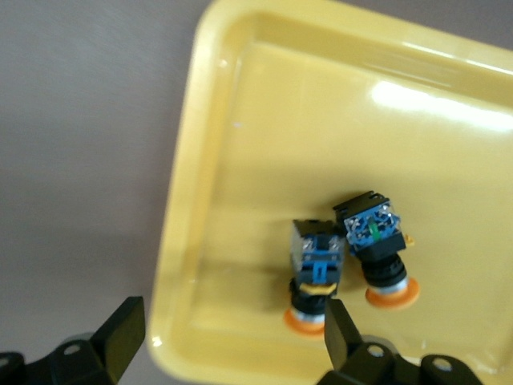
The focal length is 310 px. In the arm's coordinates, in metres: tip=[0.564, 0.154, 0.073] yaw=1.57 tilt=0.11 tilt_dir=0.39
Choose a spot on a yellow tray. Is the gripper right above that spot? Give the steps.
Yellow tray: at (208, 160)
Where the gripper would land: (239, 252)
Error right in the picture ≈ -0.019 m
Error up in the picture ≈ 0.071 m
Picture right, in the arm's axes = (cos(yaw), sin(yaw)) = (cos(1.57), sin(1.57)) = (0.001, 1.000)
Picture up, in the arm's axes = (-sin(yaw), cos(yaw)) = (-1.000, 0.001)
Move = error right × picture right + error up × picture up = -0.019 × (0.001, 1.000) + 0.071 × (-1.000, 0.001) = (-0.071, -0.019) m
Target = tip + move = (0.564, 0.154) + (-0.071, -0.019) = (0.493, 0.135) m
Length of the move = √((-0.071)² + (-0.019)²) = 0.073 m
Lined up (within 0.02 m)? 0.073 ≥ 0.02, so no
